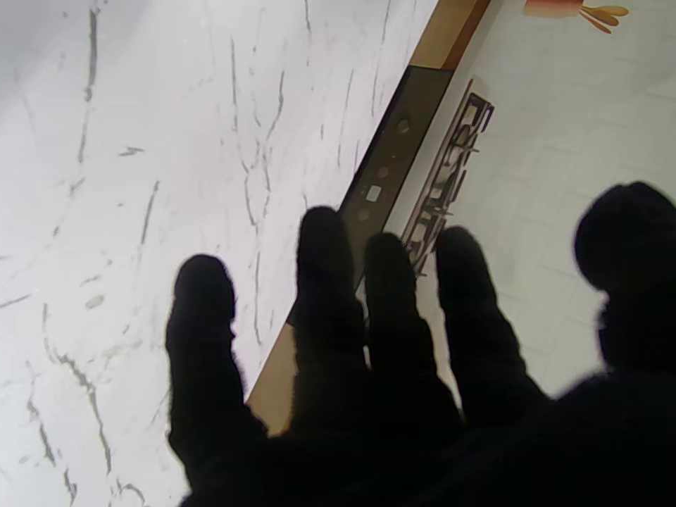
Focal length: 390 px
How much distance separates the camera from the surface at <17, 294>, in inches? It's 7.3in away.
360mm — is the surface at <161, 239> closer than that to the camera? Yes
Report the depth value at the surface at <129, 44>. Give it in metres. 0.194m from the camera.
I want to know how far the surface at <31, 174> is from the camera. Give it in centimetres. I'd say 17.3cm.
